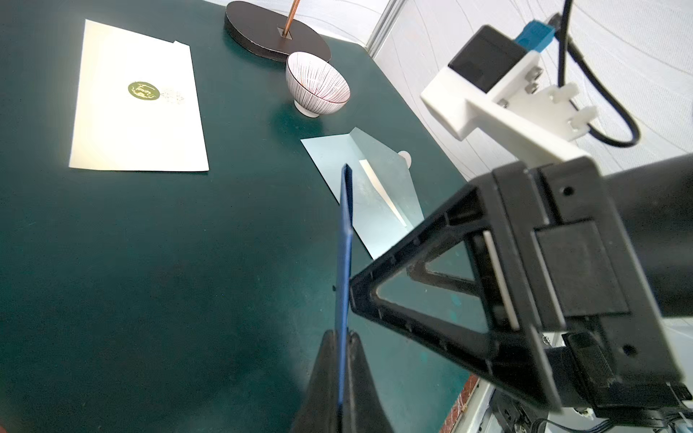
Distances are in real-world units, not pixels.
The distance separating the spot at 550,272 and the spot at 419,411 is roughly 25.6 centimeters.
From the camera's viewpoint, the closer of the spot at 419,411 and the spot at 550,272 is the spot at 550,272.
In the real scene, the spot at 85,71 and the spot at 477,57 are separated by 38.6 centimeters, point to point.
The range from the camera to the spot at 448,86 is 12.9 centimeters.
Comparing how far the spot at 588,183 and the spot at 85,71 are from the camera, the nearer is the spot at 588,183.
The spot at 295,147 lies at a distance from the spot at 588,183 of about 33.4 centimeters.
